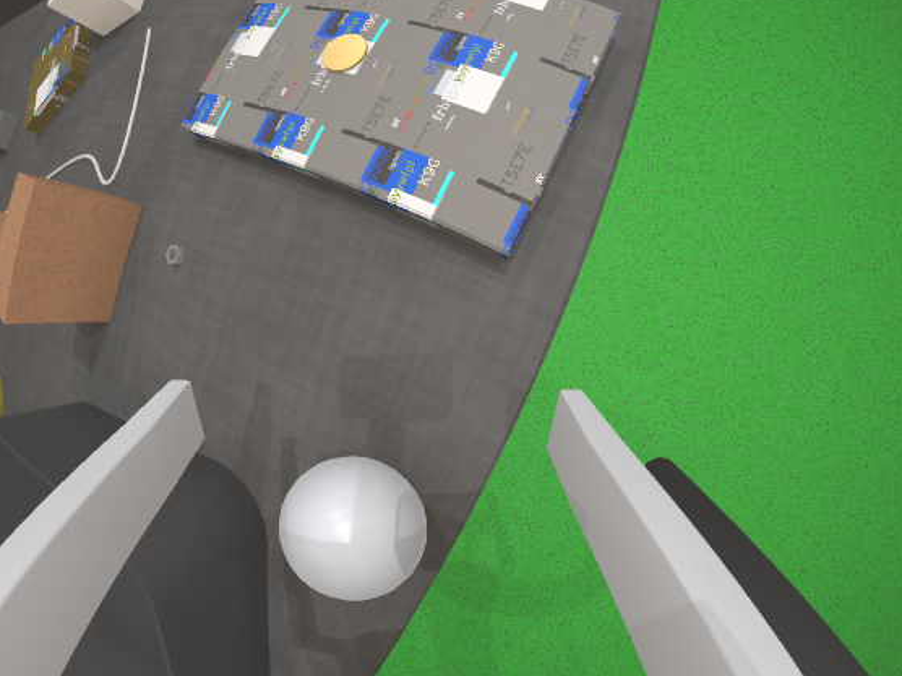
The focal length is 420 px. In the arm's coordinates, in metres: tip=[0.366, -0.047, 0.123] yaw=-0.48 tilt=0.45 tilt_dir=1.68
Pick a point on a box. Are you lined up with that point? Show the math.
Box: at (60, 253)
Going straight down, the gripper lands at: (423, 385)
Offset right in the image: about -0.187 m
Offset up in the image: about 0.062 m
Image right, in the arm's axes = (cos(yaw), sin(yaw)) = (cos(-0.48), sin(-0.48)) = (0.887, -0.462)
Image up, in the arm's axes = (-sin(yaw), cos(yaw)) = (0.462, 0.887)
Move = offset right * image right + offset up * image up = -0.187 * (0.887, -0.462) + 0.062 * (0.462, 0.887) = (-0.137, 0.141) m
New position = tip + move = (0.366, -0.047) + (-0.137, 0.141) = (0.229, 0.094) m
Length of the move = sqrt((-0.137)^2 + 0.141^2) = 0.197 m
Lined up (within 0.02 m)? 0.197 >= 0.02, so no
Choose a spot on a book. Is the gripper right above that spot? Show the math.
Book: at (419, 91)
Going straight down, the gripper lands at: (423, 385)
Offset right in the image: about -0.002 m
Offset up in the image: about 0.120 m
Image right, in the arm's axes = (cos(yaw), sin(yaw)) = (cos(-0.48), sin(-0.48)) = (0.887, -0.462)
Image up, in the arm's axes = (-sin(yaw), cos(yaw)) = (0.462, 0.887)
Move = offset right * image right + offset up * image up = -0.002 * (0.887, -0.462) + 0.120 * (0.462, 0.887) = (0.054, 0.107) m
New position = tip + move = (0.366, -0.047) + (0.054, 0.107) = (0.420, 0.060) m
Length of the move = sqrt(0.054^2 + 0.107^2) = 0.120 m
Lined up (within 0.02 m)? 0.120 >= 0.02, so no
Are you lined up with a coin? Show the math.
Coin: at (344, 52)
Going straight down, the gripper lands at: (423, 385)
Offset right in the image: about -0.035 m
Offset up in the image: about 0.145 m
Image right, in the arm's axes = (cos(yaw), sin(yaw)) = (cos(-0.48), sin(-0.48)) = (0.887, -0.462)
Image up, in the arm's axes = (-sin(yaw), cos(yaw)) = (0.462, 0.887)
Move = offset right * image right + offset up * image up = -0.035 * (0.887, -0.462) + 0.145 * (0.462, 0.887) = (0.036, 0.145) m
New position = tip + move = (0.366, -0.047) + (0.036, 0.145) = (0.402, 0.098) m
Length of the move = sqrt(0.036^2 + 0.145^2) = 0.149 m
Lined up (within 0.02 m)? 0.149 >= 0.02, so no
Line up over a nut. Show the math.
Nut: at (172, 256)
Going straight down, the gripper lands at: (423, 385)
Offset right in the image: about -0.140 m
Offset up in the image: about 0.060 m
Image right, in the arm's axes = (cos(yaw), sin(yaw)) = (cos(-0.48), sin(-0.48)) = (0.887, -0.462)
Image up, in the arm's axes = (-sin(yaw), cos(yaw)) = (0.462, 0.887)
Move = offset right * image right + offset up * image up = -0.140 * (0.887, -0.462) + 0.060 * (0.462, 0.887) = (-0.096, 0.118) m
New position = tip + move = (0.366, -0.047) + (-0.096, 0.118) = (0.270, 0.071) m
Length of the move = sqrt((-0.096)^2 + 0.118^2) = 0.152 m
Already lined up (within 0.02 m)? 0.152 >= 0.02, so no
